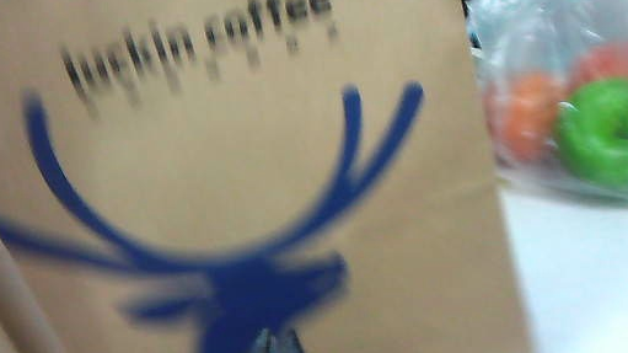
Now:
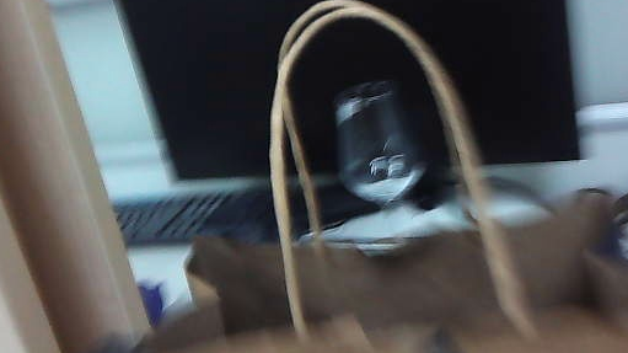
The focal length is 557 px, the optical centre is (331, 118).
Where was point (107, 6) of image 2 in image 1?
out of view
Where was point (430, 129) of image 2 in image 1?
out of view
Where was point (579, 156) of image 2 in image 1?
out of view
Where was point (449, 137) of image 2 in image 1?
out of view
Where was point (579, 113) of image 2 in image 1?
out of view
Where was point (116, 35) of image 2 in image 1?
out of view
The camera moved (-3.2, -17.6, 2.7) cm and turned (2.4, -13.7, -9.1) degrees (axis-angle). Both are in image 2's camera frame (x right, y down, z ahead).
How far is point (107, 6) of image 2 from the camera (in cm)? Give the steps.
Match in image 1: out of view, so can't triangulate
Depth by eye ≈ 86.9 cm
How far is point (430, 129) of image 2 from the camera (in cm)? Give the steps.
Match in image 1: out of view, so can't triangulate
Depth by eye ≈ 65.0 cm
